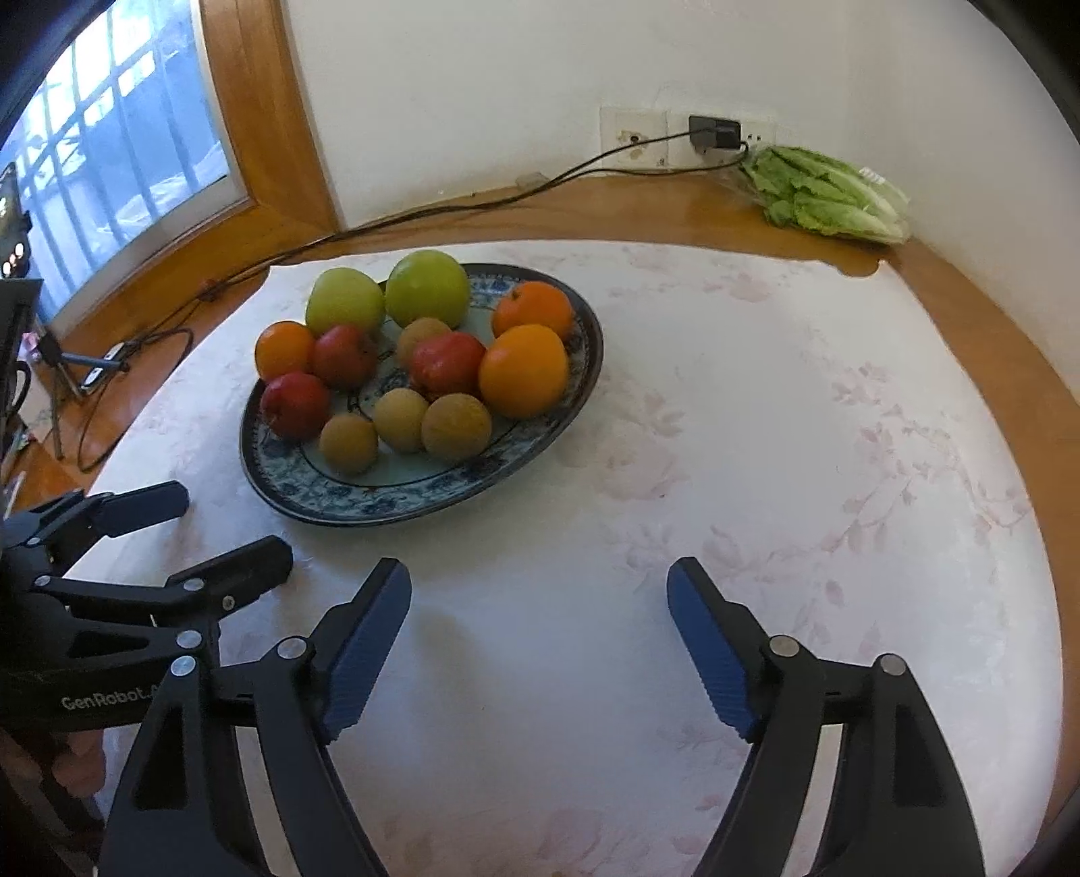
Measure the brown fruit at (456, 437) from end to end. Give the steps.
Physical size ≈ 2.4 cm
Edges: (456, 393), (456, 462)
Apparent size = 462 − 393 = 69 px
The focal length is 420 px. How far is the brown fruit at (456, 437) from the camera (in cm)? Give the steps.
Distance = focal length × physical size ÷ apparent size = 420 × 2.4 ÷ 69 = 14.6 cm
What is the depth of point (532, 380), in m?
0.142
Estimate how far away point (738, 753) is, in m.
0.084
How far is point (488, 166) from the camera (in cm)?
40.9
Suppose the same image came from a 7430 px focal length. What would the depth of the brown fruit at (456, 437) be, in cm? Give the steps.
Distance = focal length × physical size ÷ apparent size = 7430 × 2.4 ÷ 69 = 258.4 cm
